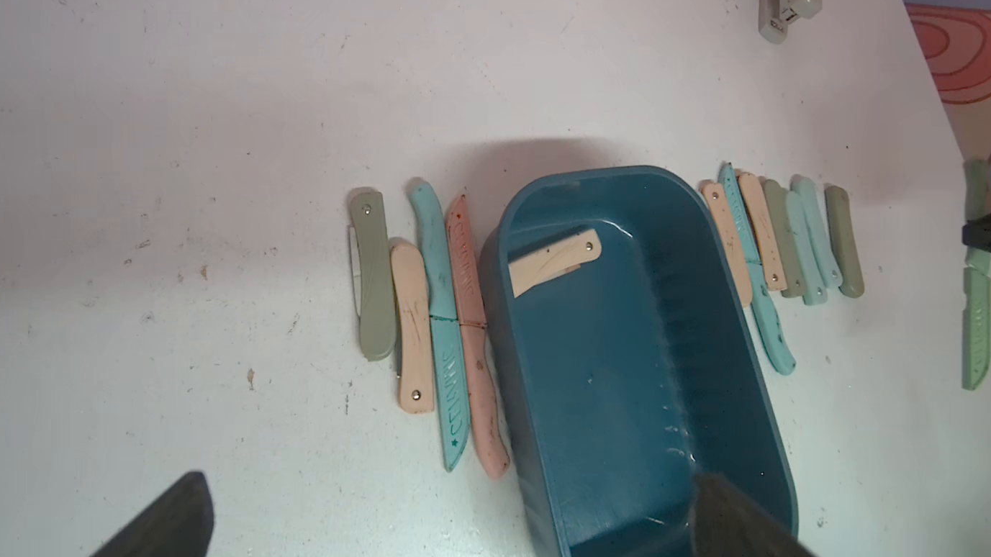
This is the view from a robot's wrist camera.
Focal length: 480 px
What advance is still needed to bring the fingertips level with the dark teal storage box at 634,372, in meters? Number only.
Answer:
0.199
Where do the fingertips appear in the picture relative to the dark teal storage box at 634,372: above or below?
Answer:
below
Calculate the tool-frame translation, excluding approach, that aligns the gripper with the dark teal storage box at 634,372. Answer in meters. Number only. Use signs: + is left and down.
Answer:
(-0.136, 0.152)
